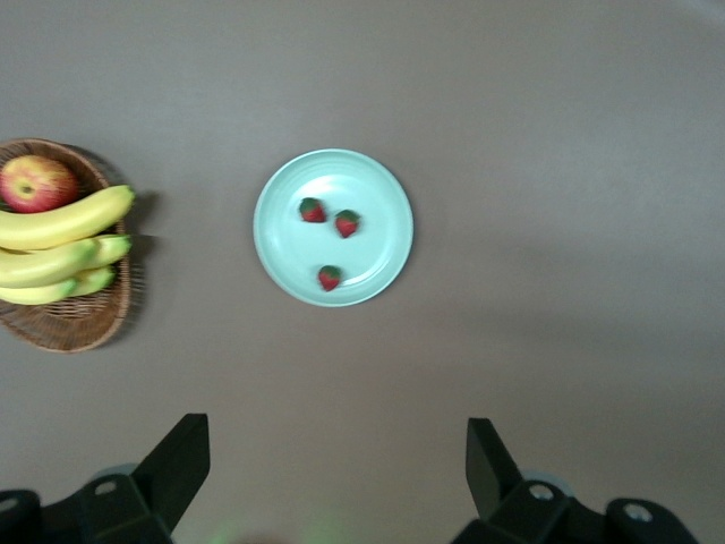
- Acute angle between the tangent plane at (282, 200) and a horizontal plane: 23°
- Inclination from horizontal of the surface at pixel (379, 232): 3°
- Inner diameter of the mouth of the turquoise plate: 7 inches
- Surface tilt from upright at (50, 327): 59°
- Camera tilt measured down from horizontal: 78°
